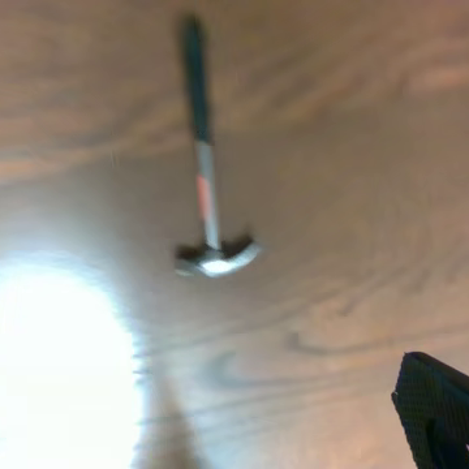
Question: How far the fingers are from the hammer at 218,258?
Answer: 0.237 metres

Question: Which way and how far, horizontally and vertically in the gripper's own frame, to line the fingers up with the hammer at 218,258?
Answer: right by 0.020 metres, then down by 0.084 metres

